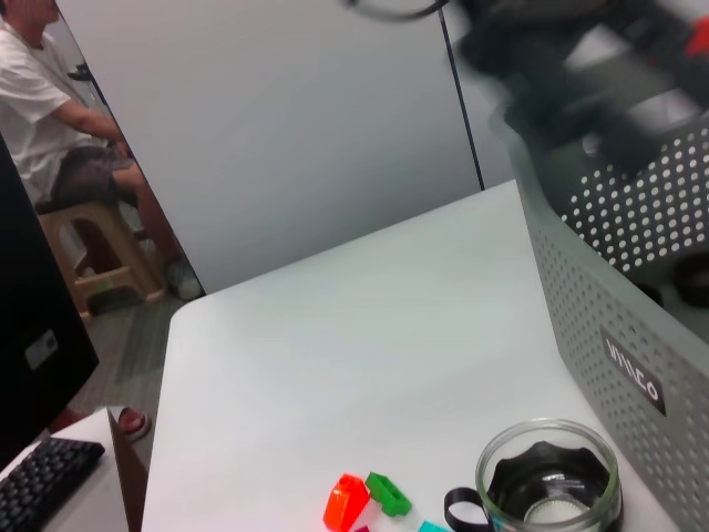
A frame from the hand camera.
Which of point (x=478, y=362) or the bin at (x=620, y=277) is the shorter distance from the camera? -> Between the bin at (x=620, y=277) and point (x=478, y=362), the nearer to the camera turns out to be the bin at (x=620, y=277).
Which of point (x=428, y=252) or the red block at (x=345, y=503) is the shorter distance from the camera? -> Between the red block at (x=345, y=503) and point (x=428, y=252), the nearer to the camera turns out to be the red block at (x=345, y=503).
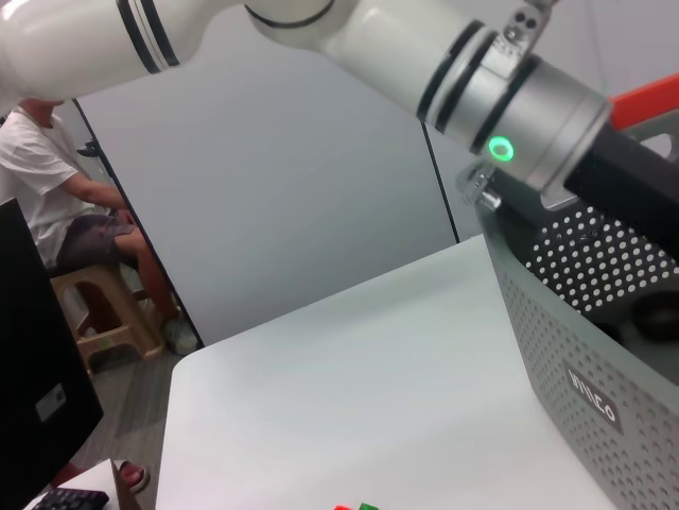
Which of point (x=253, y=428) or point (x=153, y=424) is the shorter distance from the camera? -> Between point (x=153, y=424) and point (x=253, y=428), the nearer to the camera turns out to be point (x=253, y=428).
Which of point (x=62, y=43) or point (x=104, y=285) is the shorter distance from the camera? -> Between point (x=104, y=285) and point (x=62, y=43), the nearer to the camera turns out to be point (x=62, y=43).
